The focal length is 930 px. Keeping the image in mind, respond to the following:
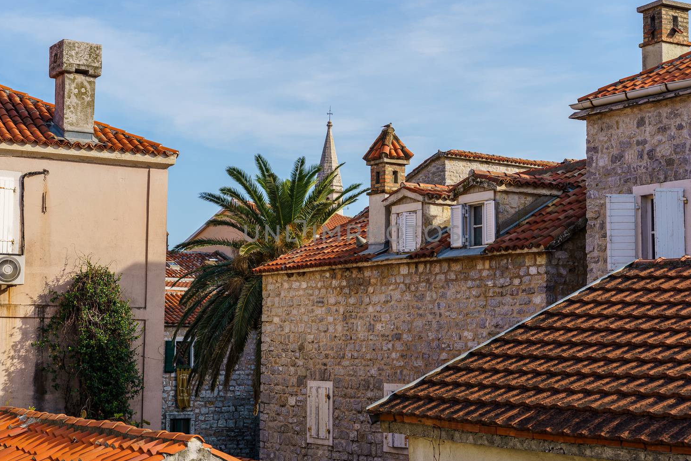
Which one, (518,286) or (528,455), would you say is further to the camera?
(518,286)

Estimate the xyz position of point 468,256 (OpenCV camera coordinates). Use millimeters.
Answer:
(2057, 428, 15583)

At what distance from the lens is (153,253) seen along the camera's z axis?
1600 centimetres

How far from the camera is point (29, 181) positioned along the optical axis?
15247mm

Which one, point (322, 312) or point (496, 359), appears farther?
point (322, 312)

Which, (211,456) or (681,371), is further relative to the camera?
(211,456)

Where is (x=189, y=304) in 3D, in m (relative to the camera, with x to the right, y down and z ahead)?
(-5.18, 2.46, 30.99)

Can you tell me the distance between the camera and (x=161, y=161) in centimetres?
1621

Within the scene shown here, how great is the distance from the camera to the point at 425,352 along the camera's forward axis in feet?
54.5

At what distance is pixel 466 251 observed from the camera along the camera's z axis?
15786 millimetres

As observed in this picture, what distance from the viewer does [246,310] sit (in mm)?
21089

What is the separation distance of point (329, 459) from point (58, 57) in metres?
9.18

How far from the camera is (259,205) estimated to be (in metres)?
22.3

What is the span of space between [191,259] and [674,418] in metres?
30.8

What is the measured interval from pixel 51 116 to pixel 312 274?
240 inches

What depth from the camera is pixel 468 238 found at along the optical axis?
16098mm

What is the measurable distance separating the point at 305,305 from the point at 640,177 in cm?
806

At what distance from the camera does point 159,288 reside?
52.2 feet

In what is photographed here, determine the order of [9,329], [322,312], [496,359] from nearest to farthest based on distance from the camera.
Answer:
1. [496,359]
2. [9,329]
3. [322,312]

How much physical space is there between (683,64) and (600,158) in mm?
1882

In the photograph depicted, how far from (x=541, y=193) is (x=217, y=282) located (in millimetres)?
9111

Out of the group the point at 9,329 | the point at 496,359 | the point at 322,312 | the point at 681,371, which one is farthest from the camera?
the point at 322,312

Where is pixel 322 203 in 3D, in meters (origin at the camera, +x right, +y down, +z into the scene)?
(-0.56, -0.67, 22.72)
